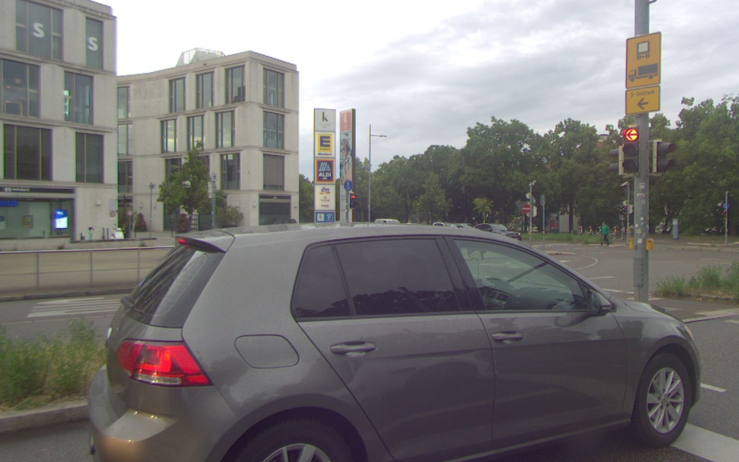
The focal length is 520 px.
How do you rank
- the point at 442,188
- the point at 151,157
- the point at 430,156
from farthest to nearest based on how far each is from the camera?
the point at 430,156 → the point at 442,188 → the point at 151,157

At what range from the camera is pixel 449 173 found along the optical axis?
6627cm

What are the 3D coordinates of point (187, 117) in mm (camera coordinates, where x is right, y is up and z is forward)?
(-18581, 11229, 53484)

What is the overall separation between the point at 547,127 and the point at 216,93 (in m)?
45.8

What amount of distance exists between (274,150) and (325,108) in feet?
43.4

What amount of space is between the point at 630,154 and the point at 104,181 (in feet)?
166

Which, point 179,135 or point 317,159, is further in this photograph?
point 179,135

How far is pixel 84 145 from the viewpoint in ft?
123

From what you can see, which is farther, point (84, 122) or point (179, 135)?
point (179, 135)

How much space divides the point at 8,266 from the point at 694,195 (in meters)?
54.0

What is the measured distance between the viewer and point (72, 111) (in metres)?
36.6

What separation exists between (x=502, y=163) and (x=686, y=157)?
69.4 ft

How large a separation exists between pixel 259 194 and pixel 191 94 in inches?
493

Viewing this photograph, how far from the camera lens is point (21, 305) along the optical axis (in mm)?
10279

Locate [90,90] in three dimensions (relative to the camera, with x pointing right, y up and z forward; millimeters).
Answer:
(-19838, 9622, 37441)

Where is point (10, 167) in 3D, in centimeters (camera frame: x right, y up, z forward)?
(-2287, 391, 3389)

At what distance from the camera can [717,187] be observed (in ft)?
152

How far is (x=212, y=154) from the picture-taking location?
50.8 metres

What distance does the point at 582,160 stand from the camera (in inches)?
2425

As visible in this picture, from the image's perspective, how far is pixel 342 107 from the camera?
3984 cm

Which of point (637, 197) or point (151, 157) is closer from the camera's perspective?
point (637, 197)

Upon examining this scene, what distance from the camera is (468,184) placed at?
73.5 m

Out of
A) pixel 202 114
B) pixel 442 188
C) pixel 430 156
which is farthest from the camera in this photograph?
pixel 430 156
